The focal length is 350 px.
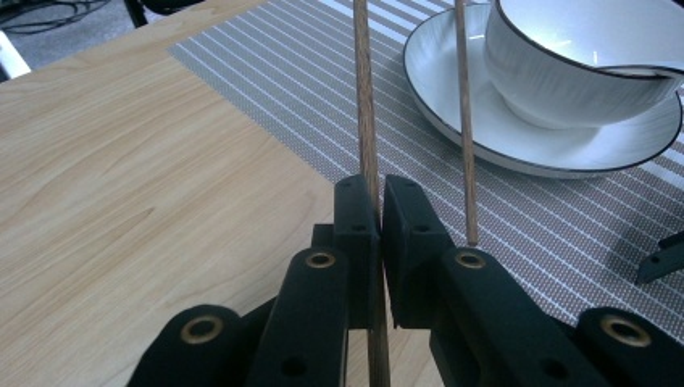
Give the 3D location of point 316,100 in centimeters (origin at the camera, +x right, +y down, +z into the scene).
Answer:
(-1.9, -7.0, 26.2)

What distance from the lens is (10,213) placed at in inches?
8.02

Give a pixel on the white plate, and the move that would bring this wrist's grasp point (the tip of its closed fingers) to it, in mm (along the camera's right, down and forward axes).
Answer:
(557,152), offset (129, -34, 111)

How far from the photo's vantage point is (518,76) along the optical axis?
0.197m

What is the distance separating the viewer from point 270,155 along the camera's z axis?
0.231 metres

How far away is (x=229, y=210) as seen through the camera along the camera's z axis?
0.678ft

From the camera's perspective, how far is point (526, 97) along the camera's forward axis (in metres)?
0.202

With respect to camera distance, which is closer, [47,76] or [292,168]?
[292,168]

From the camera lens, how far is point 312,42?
306mm

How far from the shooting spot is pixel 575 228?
0.662ft

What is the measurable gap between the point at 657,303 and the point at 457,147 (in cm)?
13.4

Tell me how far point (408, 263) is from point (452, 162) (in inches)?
6.49

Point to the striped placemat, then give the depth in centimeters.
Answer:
(323,89), 27.0 centimeters

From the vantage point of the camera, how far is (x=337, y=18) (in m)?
0.330

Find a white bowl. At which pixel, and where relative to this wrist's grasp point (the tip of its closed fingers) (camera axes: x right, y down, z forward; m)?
[581, 73], offset (0.109, -0.067, 0.058)

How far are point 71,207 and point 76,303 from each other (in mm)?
64

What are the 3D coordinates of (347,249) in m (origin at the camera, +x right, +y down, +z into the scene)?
(0.001, 0.012, 0.079)

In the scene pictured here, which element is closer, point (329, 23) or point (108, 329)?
point (108, 329)

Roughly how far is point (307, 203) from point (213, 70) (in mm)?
154

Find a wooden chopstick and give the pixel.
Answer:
(365, 97)
